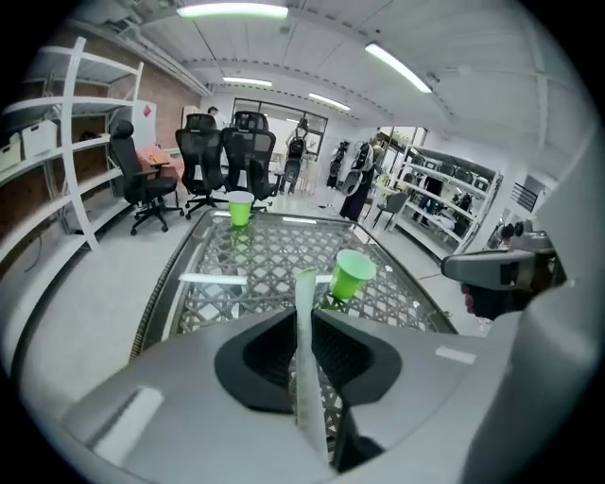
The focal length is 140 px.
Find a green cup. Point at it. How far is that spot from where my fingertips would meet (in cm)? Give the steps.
Where the fingertips would meet: at (311, 304), depth ≈ 11.0 cm
Green cup: at (354, 269), depth ≈ 22.8 cm
Ahead = object depth − fingertip depth = 22.8 − 11.0 = 11.8 cm
Right of the fingertips ≈ 8.0 cm
Down from the fingertips ≈ -0.1 cm
Straight-line distance = √(ahead² + right² + down²) = √(11.8² + 8.0² + (-0.1)²) = 14.3 cm
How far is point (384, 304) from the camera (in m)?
0.282
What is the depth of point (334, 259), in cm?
38.3
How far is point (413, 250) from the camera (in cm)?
219.9
